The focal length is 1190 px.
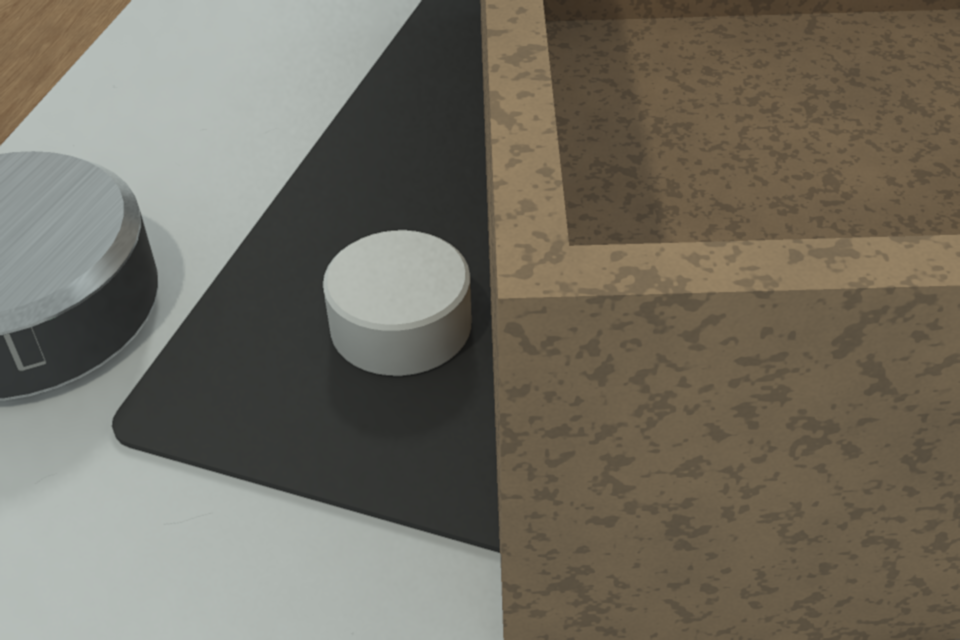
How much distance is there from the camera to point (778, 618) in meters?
0.284

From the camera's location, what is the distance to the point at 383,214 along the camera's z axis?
41.2cm

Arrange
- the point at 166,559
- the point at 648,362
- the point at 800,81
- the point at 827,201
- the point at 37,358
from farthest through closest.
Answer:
the point at 800,81 → the point at 827,201 → the point at 37,358 → the point at 166,559 → the point at 648,362

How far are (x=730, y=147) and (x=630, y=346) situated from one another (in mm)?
232

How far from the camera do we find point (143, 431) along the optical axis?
0.345 m

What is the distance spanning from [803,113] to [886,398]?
0.238m

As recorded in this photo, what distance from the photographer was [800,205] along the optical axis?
40.6 cm

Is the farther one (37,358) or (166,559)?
(37,358)

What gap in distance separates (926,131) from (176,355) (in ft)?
0.906

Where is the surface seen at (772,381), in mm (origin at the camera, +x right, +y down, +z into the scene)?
(55, 12, 224)

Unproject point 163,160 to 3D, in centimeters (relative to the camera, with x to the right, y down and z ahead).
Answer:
(-11.7, -5.9, 44.1)

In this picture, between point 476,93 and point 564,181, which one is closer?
point 564,181

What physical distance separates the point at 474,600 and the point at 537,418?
9.3 cm

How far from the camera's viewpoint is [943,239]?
8.52 inches

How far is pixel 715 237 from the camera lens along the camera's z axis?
0.395m

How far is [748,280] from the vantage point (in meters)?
0.210

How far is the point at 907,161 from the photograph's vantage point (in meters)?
0.422
